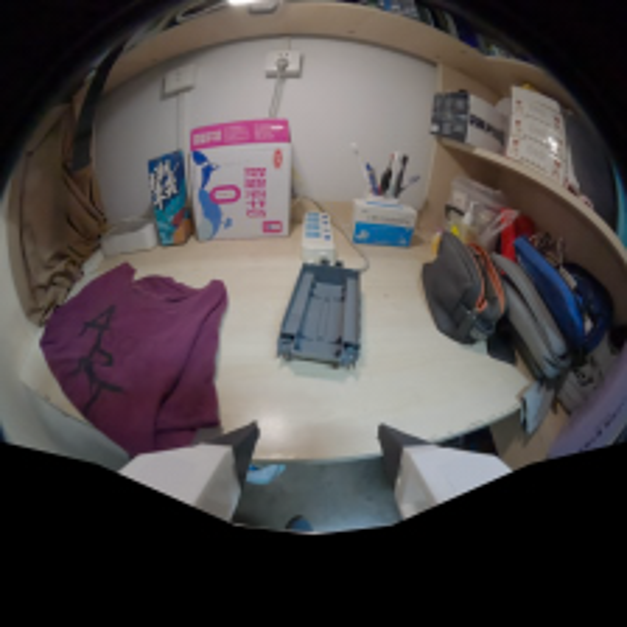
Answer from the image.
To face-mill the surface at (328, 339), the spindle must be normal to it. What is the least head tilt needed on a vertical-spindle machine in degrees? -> 2
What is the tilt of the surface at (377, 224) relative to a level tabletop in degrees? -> 88
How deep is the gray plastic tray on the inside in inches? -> 1.1
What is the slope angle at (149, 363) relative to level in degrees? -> 16
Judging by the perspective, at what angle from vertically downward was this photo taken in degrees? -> 48
